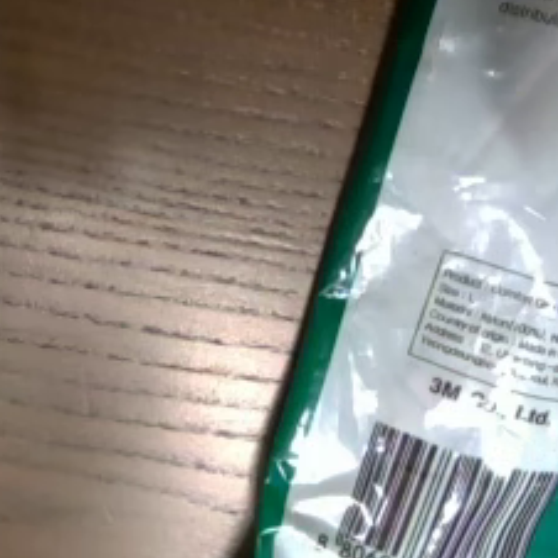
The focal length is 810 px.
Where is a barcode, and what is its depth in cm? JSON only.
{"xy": [445, 514], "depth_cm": 15.2}
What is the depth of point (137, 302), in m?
0.152
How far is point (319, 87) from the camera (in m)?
0.139
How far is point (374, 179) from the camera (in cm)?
13.8
